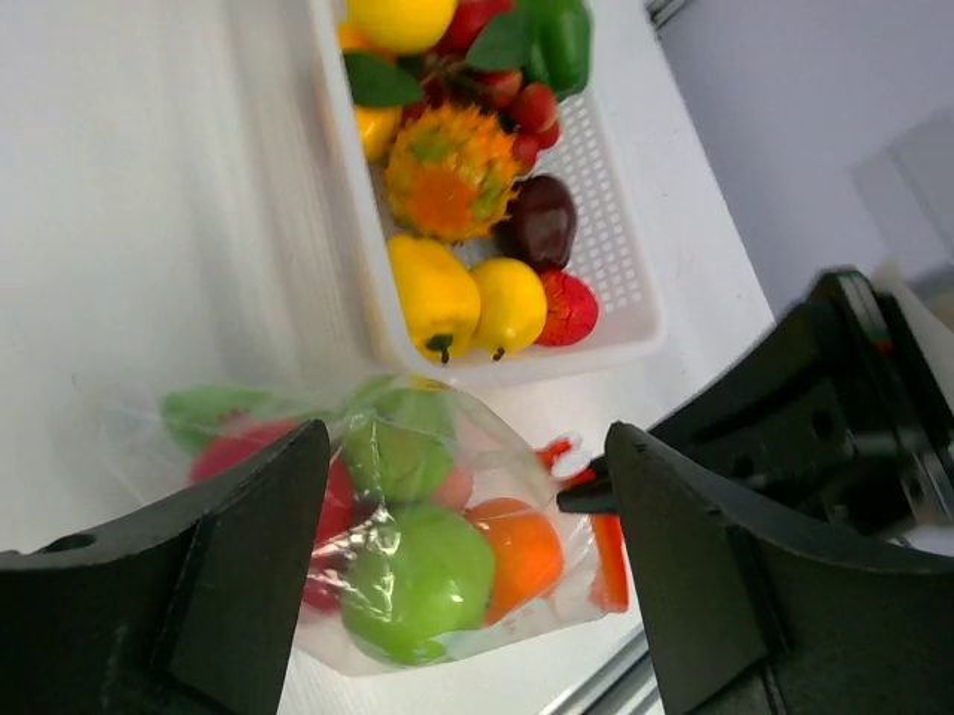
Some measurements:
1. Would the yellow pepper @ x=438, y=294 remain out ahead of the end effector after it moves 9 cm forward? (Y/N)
Y
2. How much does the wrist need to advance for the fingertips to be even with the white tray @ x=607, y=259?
32.1 cm
